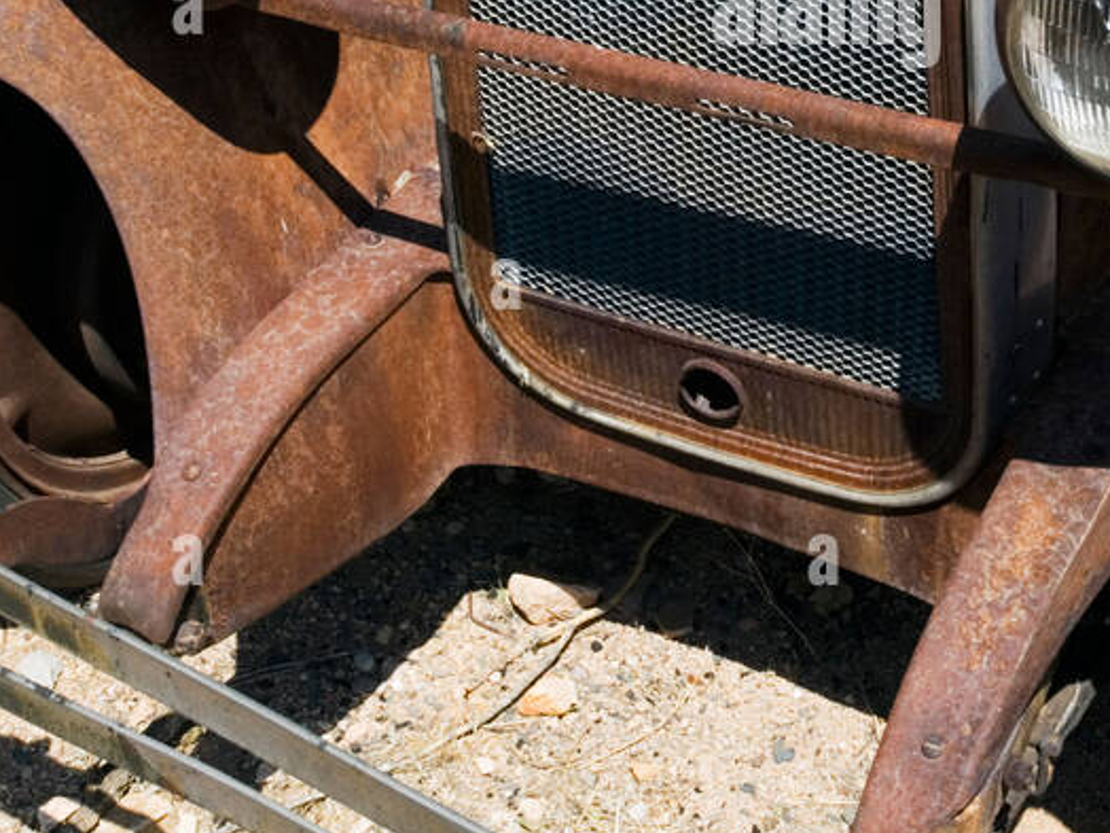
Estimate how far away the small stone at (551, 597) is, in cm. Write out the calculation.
Edges: (505, 587), (595, 606)
Real size ≈ 13.7 cm
Apparent size = √((595 - 505)² + (606 - 587)²) = 92 px
Focal length ≈ 2050 px
Depth = focal length × real size / apparent size = 2050 × 13.7 / 92 = 305.3 cm
